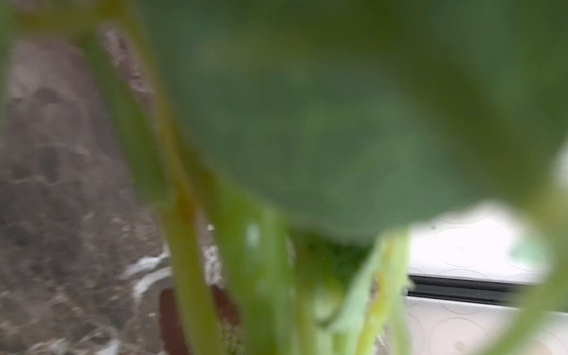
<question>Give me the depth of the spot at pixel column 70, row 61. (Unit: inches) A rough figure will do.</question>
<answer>5 in</answer>
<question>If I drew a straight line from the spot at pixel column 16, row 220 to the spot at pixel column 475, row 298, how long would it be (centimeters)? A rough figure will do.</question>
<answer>73 cm</answer>
